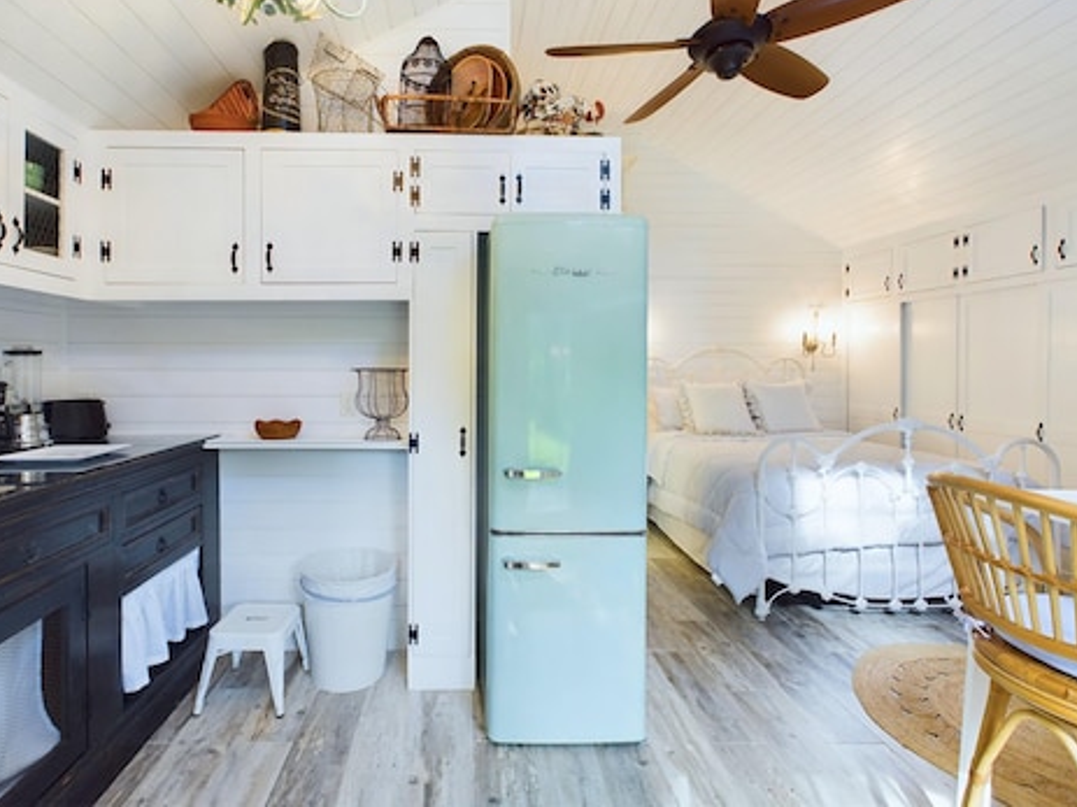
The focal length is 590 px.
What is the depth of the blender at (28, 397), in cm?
226.4
